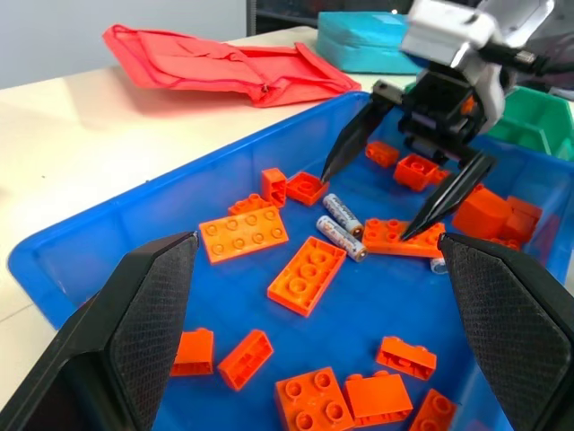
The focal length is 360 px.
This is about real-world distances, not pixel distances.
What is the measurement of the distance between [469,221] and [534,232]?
5.1 centimetres

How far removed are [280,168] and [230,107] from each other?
205 mm

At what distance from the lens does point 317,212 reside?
0.30m

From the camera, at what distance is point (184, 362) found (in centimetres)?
18.3

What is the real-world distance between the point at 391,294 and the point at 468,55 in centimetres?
15.3

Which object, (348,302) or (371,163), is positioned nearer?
(348,302)

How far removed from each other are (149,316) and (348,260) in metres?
0.21

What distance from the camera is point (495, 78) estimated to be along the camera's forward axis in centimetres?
21.8

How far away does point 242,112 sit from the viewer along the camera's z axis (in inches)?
18.60

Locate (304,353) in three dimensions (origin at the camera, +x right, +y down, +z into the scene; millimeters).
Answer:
(11, 79, 206)

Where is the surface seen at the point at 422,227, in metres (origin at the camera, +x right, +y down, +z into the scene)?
(0.095, 0.007, 0.246)

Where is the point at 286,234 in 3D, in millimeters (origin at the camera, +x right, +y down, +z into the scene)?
(0, 13, 268)

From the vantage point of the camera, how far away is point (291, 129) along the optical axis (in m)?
0.31

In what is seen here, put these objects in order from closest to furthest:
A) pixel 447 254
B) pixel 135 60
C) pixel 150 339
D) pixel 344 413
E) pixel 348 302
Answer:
1. pixel 150 339
2. pixel 447 254
3. pixel 344 413
4. pixel 348 302
5. pixel 135 60

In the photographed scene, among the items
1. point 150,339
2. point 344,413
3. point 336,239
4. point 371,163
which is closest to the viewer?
point 150,339

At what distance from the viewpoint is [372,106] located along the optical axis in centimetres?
28.9

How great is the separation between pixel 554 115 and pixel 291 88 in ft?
1.04

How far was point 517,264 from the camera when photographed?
0.237 ft

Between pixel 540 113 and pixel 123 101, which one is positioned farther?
pixel 123 101

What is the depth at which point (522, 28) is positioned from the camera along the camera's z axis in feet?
0.71

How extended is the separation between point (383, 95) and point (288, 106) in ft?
0.79

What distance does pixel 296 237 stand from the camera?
0.921ft
